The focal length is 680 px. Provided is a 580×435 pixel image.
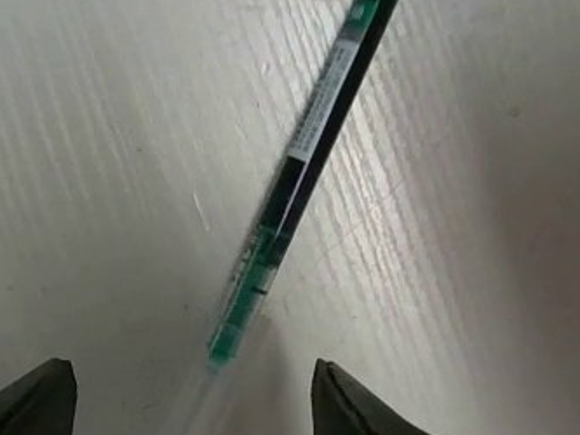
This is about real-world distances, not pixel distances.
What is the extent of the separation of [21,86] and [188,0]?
4.7cm

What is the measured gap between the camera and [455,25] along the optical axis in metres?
0.178

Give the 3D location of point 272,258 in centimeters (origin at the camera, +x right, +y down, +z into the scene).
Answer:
(-0.5, 1.0, 17.2)

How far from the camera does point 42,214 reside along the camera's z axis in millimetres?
172

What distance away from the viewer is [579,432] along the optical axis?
0.605ft

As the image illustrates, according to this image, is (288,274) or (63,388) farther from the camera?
(288,274)

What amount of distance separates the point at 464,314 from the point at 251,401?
2.36 inches

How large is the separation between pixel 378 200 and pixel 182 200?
0.050 meters

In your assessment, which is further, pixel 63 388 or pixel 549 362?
pixel 549 362

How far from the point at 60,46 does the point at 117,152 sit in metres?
0.030

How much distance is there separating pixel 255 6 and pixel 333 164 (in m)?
0.043

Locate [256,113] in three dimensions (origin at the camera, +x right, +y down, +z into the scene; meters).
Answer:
(-0.009, -0.026, 0.175)

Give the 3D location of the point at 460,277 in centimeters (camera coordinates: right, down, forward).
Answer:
(4.4, 1.6, 18.1)

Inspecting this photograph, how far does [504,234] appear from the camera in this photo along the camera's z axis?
0.594ft

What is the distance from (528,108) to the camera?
0.592 feet

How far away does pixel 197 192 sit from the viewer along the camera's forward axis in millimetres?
175

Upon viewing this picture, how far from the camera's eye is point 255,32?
175 millimetres

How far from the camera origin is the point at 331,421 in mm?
121

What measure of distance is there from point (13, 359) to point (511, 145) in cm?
14.0

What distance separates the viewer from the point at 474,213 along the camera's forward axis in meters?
0.180
